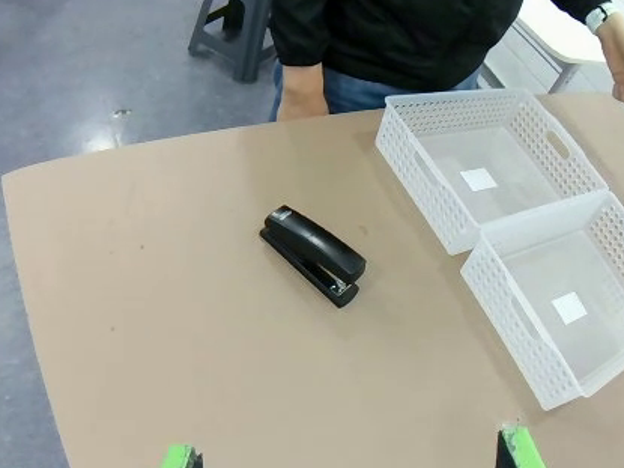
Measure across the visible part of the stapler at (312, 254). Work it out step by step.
True size ≈ 5.3 cm
Edge pixels: (298, 270), (332, 233)
Apparent size = sqrt((332 - 298)^2 + (270 - 233)^2) = 50 px
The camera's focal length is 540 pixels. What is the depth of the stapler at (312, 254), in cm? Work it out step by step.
Depth = focal length * true size / apparent size = 540 * 5.3 / 50 = 57.2 cm
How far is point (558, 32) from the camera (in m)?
1.11
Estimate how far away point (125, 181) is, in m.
0.56
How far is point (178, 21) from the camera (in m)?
2.17
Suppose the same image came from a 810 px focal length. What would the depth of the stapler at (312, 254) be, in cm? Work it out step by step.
Depth = focal length * true size / apparent size = 810 * 5.3 / 50 = 85.9 cm
